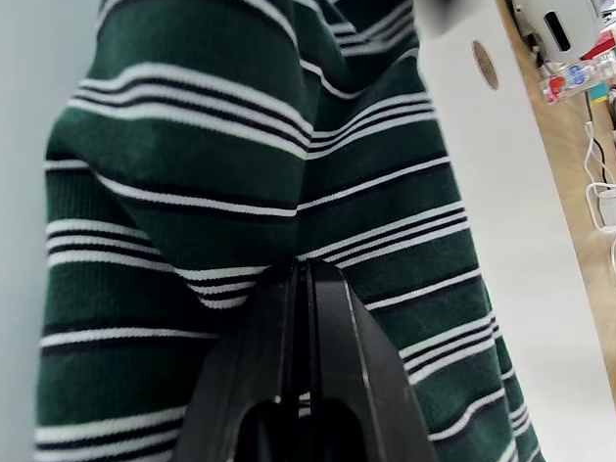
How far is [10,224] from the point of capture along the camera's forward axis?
0.069 metres

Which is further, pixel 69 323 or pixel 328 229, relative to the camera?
pixel 328 229

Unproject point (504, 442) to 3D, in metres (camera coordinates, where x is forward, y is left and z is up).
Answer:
(0.101, -0.070, -0.076)

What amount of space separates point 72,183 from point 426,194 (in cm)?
10.8

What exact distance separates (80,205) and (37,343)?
34 mm

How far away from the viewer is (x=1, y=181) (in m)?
0.069

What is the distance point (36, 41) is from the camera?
81mm

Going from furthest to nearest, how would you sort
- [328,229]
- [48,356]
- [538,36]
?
[538,36], [328,229], [48,356]

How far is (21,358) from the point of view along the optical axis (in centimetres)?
6.6

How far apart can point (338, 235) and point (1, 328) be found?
0.302ft

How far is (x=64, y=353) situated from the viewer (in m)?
0.067

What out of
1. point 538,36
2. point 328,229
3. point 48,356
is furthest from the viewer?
point 538,36

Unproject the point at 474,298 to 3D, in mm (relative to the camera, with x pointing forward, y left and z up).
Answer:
(108, -61, -25)

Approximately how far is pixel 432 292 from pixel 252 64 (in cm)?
9.2

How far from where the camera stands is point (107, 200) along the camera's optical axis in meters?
0.073

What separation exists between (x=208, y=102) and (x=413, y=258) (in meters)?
0.082

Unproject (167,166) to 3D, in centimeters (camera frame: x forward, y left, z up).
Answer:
(6.9, 3.2, 1.5)

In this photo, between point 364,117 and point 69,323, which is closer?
point 69,323

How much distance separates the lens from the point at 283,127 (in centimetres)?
8.4

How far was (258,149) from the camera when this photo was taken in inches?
3.09

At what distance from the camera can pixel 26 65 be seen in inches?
3.09

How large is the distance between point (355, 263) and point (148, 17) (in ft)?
0.291

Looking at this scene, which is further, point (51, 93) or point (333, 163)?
point (333, 163)
